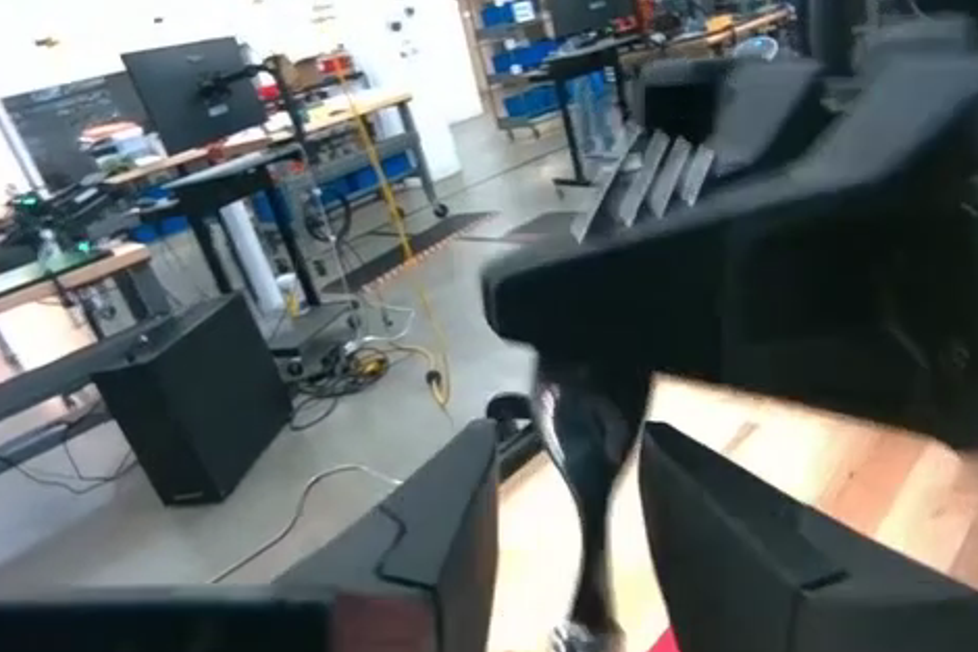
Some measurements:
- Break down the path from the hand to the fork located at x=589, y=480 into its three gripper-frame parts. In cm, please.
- 0.3 cm to the right, 0.5 cm down and 0.1 cm back
